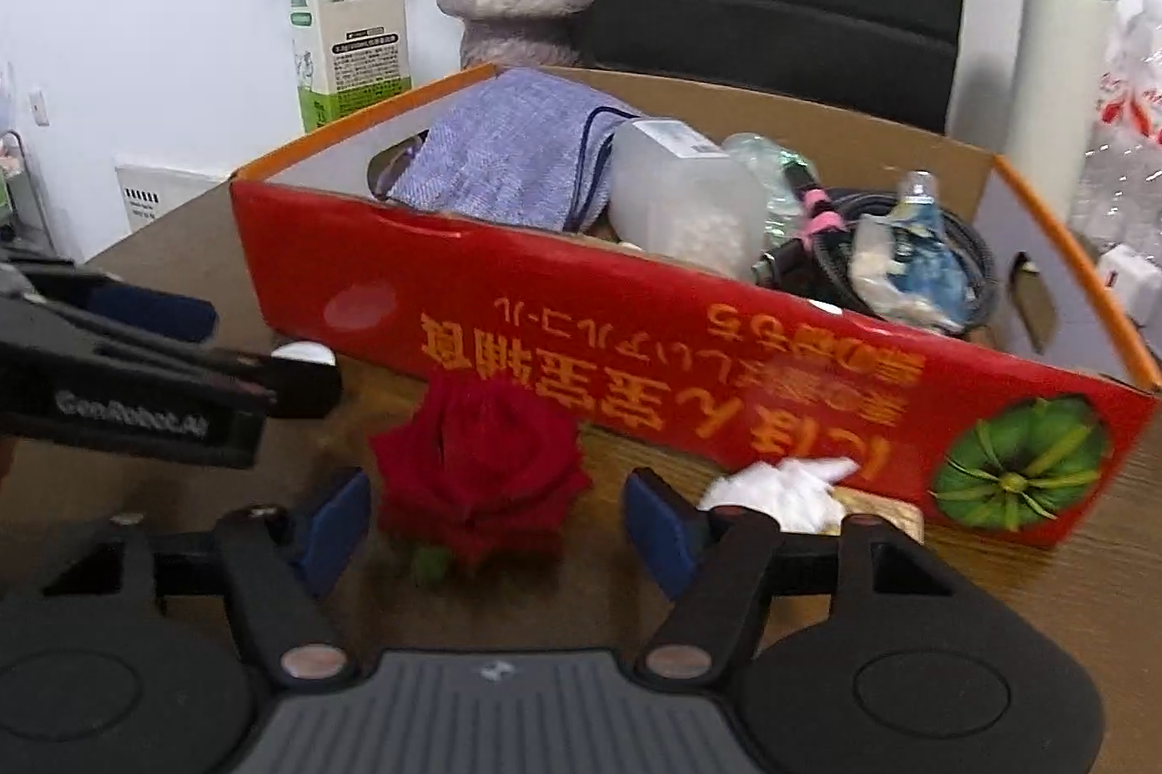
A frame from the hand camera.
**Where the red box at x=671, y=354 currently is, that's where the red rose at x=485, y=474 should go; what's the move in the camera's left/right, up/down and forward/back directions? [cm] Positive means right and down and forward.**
[+5.0, -2.9, +1.4]

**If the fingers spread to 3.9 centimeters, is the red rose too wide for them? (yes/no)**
Yes.

